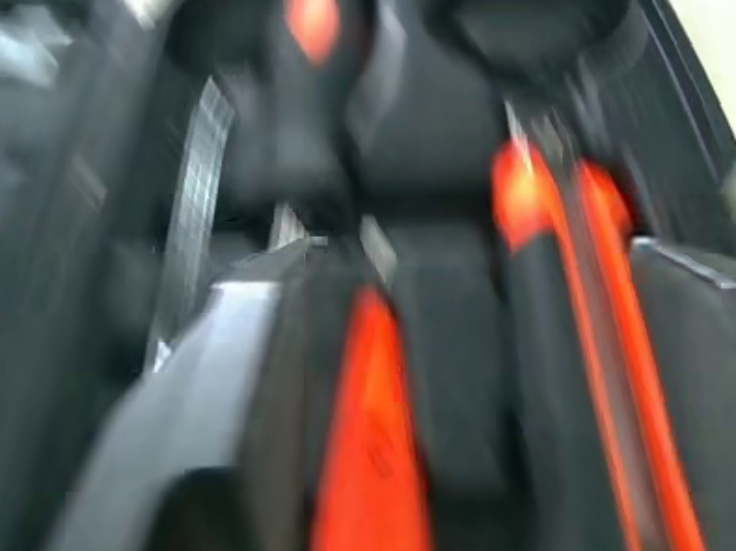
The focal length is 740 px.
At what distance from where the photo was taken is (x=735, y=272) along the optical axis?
0.257ft

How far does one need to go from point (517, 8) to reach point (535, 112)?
0.048 metres

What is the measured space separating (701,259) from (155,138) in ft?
0.484

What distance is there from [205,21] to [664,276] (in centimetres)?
17.7

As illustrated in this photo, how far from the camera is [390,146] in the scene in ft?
0.582

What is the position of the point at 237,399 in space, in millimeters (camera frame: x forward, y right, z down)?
(64, -11, 10)

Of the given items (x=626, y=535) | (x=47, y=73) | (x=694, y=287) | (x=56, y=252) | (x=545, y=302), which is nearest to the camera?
(x=694, y=287)

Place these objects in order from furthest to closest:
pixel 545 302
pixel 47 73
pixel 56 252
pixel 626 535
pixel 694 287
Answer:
pixel 47 73
pixel 56 252
pixel 545 302
pixel 626 535
pixel 694 287

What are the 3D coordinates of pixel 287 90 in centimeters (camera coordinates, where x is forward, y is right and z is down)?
(19.1, -2.1, -4.8)

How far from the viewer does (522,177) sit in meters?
0.162

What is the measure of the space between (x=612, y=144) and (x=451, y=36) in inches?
2.42

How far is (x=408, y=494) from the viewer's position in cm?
12.6

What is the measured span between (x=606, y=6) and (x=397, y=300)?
0.359 ft

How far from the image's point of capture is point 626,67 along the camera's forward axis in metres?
0.180

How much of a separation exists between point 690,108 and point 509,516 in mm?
100

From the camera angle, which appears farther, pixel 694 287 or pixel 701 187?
pixel 701 187

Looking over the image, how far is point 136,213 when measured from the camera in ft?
0.590

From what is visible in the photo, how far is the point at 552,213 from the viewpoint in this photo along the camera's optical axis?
15.3 cm

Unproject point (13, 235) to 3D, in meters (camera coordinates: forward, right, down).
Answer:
(0.171, -0.080, -0.009)

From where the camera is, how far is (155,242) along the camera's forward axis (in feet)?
0.572

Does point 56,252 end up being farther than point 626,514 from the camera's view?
Yes

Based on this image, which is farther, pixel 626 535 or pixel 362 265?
pixel 362 265

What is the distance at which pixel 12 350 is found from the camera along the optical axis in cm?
15.3
